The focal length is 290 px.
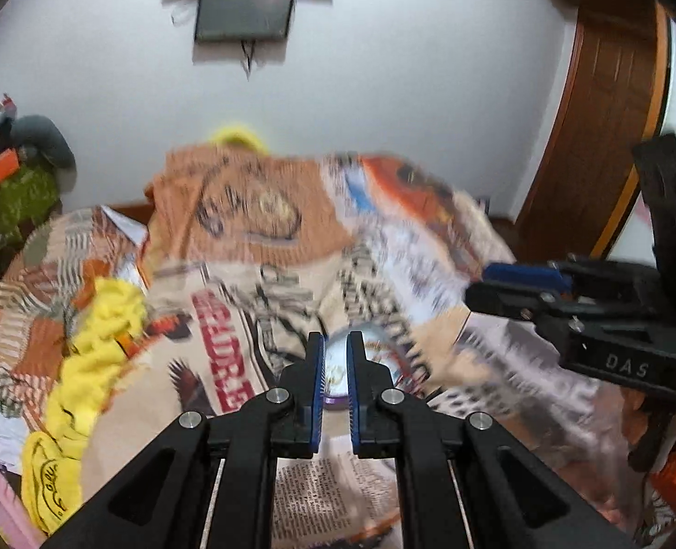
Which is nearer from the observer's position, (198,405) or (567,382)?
(198,405)

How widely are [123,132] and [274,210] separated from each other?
1.109 meters

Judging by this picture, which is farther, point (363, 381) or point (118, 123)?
point (118, 123)

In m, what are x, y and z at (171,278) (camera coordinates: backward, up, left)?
(-0.392, -0.008, 0.261)

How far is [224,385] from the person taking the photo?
9.42 inches

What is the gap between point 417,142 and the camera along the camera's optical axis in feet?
4.734

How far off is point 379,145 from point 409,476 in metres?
1.550

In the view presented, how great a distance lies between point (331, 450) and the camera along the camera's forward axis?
8.53 inches

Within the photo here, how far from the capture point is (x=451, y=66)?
114.7 centimetres

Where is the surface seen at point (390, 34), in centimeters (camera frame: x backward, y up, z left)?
(-98.6, 114.5, -25.2)

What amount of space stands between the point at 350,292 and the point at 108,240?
743mm

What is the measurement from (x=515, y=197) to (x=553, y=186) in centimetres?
39.8

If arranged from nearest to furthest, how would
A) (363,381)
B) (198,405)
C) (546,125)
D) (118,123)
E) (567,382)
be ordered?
(363,381)
(198,405)
(567,382)
(118,123)
(546,125)

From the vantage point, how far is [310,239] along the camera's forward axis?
0.554 metres

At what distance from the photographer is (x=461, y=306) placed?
0.330 meters

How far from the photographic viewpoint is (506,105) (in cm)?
136.2

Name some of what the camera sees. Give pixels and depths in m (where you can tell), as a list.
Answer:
- yellow cloth [101,327]: 0.297 m
- wooden door [601,109]
- tray [335,401]: 0.237 m

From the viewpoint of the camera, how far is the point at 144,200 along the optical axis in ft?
2.167
